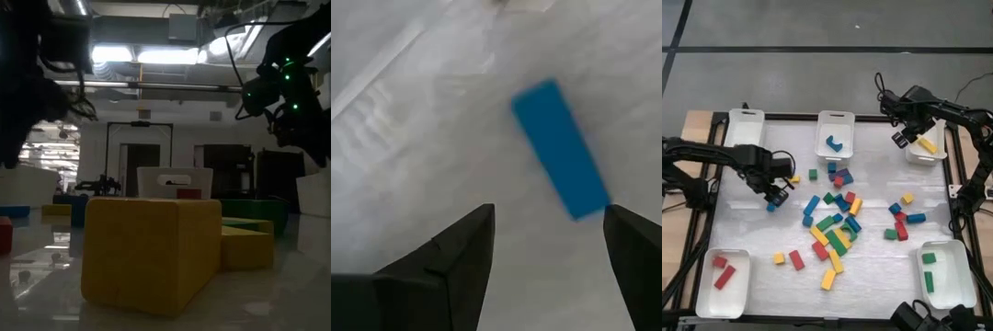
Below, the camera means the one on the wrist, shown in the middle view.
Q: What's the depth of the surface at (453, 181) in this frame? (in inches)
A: 7.0in.
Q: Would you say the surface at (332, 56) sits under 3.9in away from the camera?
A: No.
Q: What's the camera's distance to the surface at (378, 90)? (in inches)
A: 6.3in.
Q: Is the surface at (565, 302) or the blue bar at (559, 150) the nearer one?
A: The blue bar at (559, 150).
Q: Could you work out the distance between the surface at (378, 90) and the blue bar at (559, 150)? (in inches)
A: 3.9in.
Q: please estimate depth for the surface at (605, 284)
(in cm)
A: 19.9cm.
